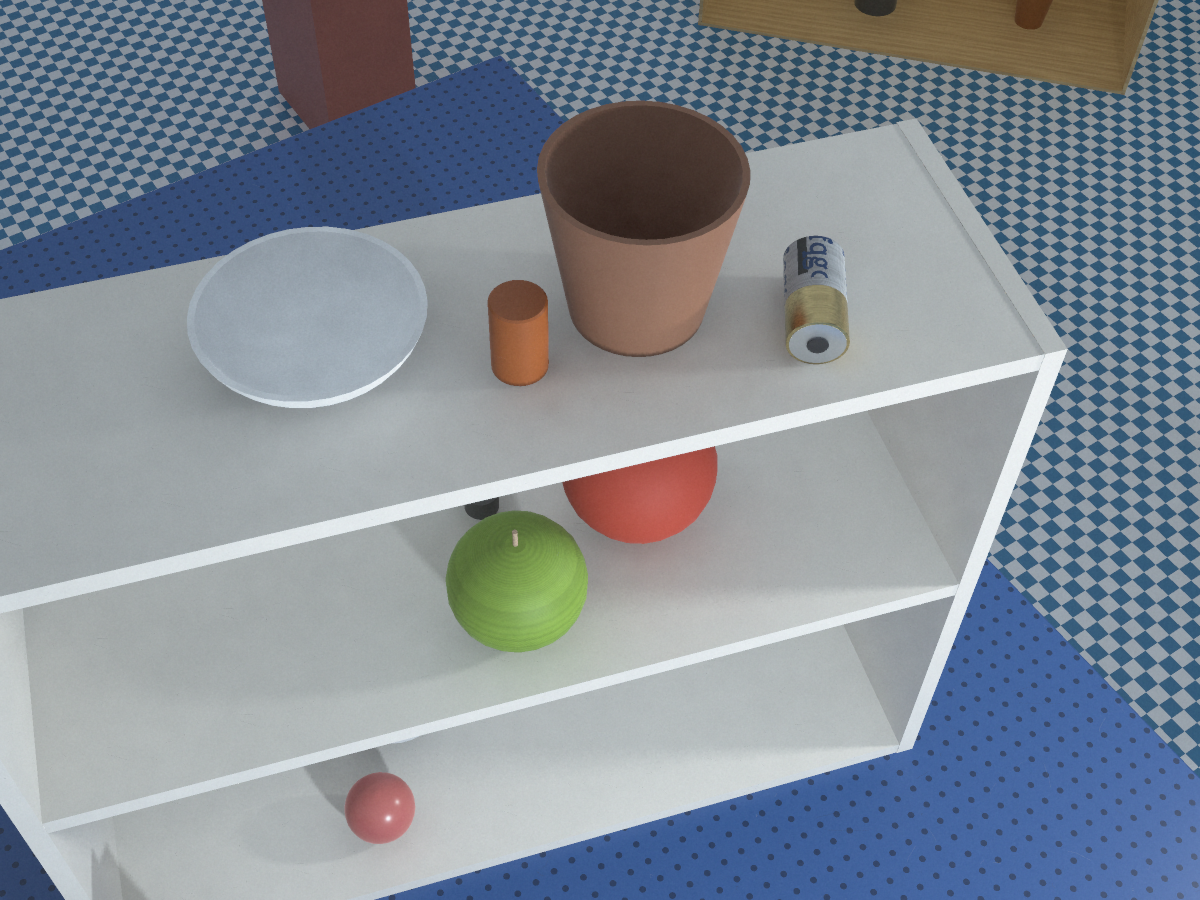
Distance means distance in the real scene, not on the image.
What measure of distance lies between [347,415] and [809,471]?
30.0 centimetres

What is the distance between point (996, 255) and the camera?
2.215 feet

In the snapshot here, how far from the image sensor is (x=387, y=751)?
911 millimetres

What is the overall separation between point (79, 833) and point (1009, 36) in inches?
83.68

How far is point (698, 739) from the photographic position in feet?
3.016

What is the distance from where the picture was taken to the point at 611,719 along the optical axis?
926mm

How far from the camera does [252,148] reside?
2290mm

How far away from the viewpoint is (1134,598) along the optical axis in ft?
5.992

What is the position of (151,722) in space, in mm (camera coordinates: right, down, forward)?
(-212, 129, 724)

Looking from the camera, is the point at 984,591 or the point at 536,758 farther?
the point at 984,591

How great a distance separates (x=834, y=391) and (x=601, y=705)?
1.207ft

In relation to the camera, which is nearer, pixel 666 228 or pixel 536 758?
pixel 666 228

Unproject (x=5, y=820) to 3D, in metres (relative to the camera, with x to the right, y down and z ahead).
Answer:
(-0.346, 0.216, 0.891)

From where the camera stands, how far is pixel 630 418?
0.615 m

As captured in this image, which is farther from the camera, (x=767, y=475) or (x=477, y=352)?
(x=767, y=475)

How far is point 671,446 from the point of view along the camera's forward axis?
611mm

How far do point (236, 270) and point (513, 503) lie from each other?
0.226 meters
